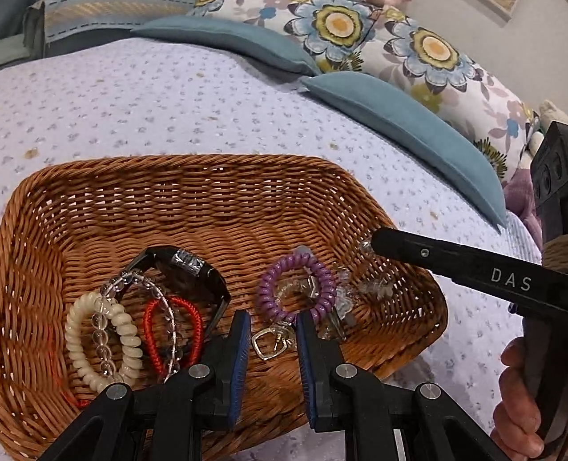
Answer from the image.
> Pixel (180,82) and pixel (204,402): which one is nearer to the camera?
Pixel (204,402)
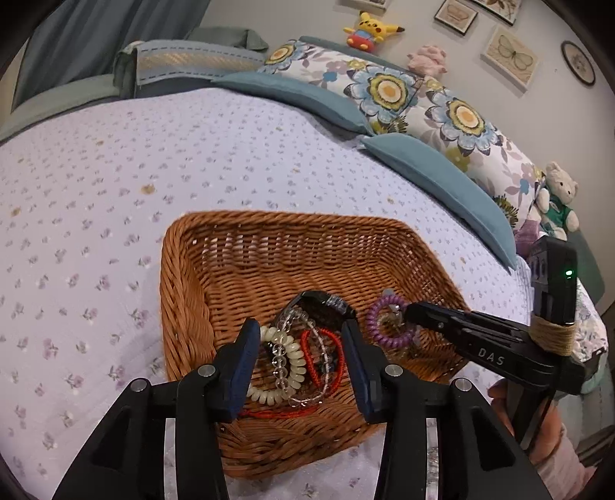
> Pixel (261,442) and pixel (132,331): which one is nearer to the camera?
Pixel (261,442)
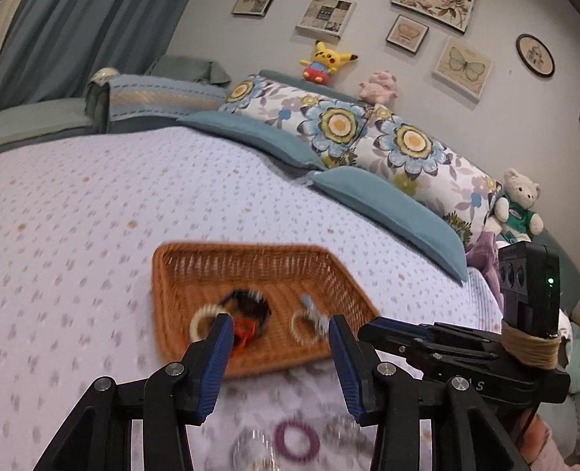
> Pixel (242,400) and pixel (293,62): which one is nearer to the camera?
Pixel (242,400)
